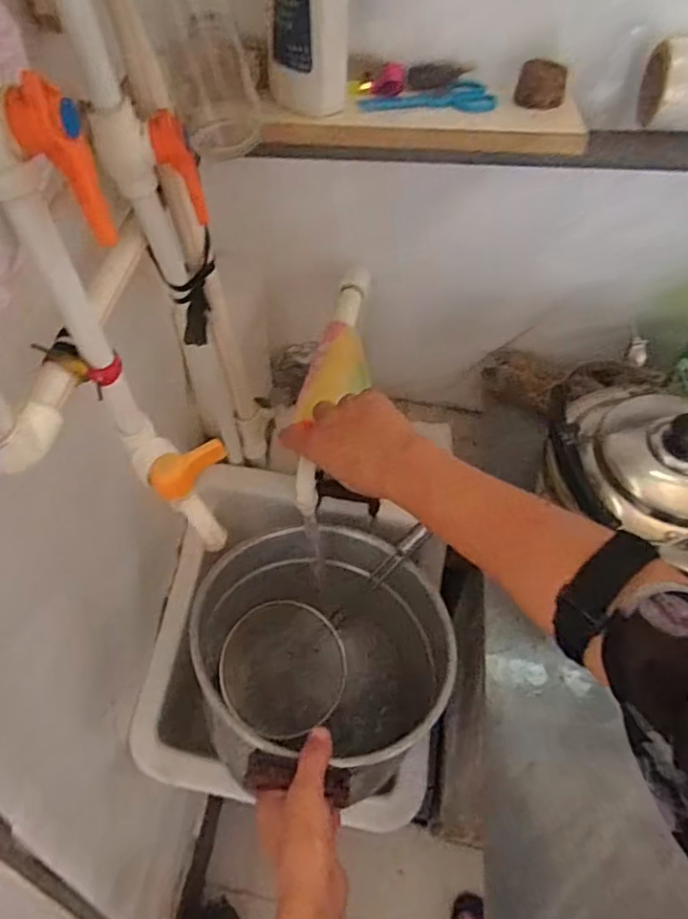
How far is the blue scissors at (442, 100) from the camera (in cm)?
53.9
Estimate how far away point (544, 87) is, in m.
0.498
